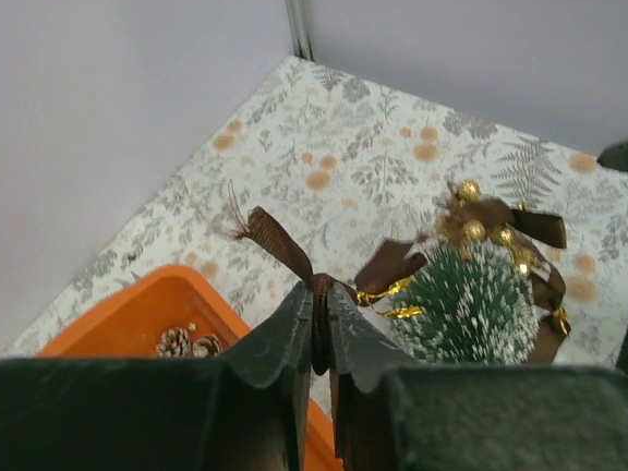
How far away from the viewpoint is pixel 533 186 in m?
0.633

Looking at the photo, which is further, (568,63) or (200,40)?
(200,40)

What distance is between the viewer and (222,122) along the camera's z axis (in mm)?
794

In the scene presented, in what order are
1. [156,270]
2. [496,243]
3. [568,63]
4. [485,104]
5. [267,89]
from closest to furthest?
[496,243] < [156,270] < [568,63] < [485,104] < [267,89]

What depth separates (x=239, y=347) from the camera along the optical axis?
0.287 feet

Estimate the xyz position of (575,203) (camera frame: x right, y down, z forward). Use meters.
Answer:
(0.383, -0.047, 0.609)

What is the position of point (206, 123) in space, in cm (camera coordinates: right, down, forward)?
(-19.1, -19.9, 76.0)

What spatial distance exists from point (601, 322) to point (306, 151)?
1.636ft

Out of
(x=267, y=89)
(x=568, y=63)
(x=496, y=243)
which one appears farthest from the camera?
(x=267, y=89)

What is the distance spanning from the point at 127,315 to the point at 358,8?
0.619 meters

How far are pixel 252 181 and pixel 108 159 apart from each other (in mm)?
218

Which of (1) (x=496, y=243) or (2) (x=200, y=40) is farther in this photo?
(2) (x=200, y=40)

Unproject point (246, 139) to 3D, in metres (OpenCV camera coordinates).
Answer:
(-0.120, -0.174, 0.768)

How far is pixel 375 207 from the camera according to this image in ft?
2.143

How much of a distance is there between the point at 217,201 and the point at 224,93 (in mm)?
208

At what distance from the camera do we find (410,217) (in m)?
0.635

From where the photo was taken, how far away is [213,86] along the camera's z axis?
2.410ft

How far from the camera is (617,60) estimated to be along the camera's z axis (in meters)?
0.560

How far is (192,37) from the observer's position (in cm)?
65.2

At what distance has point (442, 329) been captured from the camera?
0.236 metres

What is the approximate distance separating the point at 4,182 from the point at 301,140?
0.433m

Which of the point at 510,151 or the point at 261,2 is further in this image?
the point at 261,2

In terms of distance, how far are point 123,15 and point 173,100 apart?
5.86 inches
